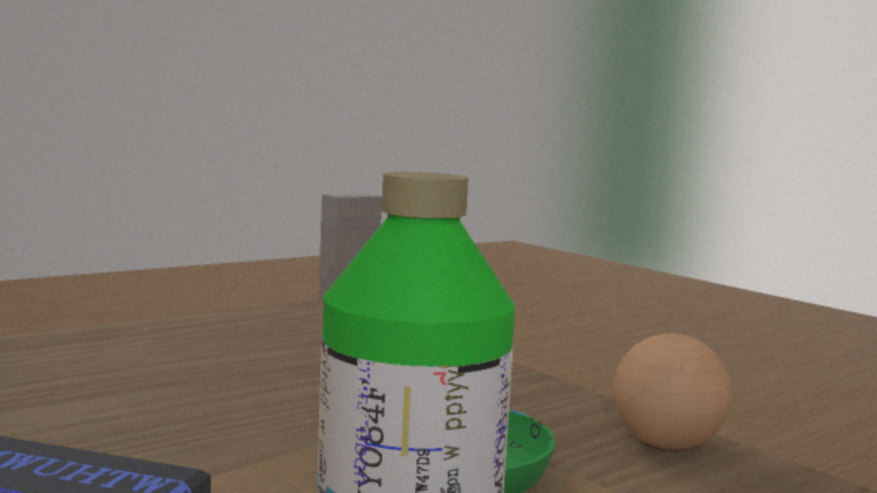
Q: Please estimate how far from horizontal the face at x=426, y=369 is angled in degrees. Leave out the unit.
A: 89
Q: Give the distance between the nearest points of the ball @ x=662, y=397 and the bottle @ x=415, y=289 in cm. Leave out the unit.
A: 13
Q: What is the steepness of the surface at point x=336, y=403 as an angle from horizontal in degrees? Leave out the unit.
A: 90
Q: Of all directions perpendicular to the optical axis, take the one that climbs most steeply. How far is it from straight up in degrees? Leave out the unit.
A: 9
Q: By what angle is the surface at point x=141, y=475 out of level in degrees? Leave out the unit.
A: 0
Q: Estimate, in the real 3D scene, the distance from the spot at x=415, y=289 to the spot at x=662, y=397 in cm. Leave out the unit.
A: 20
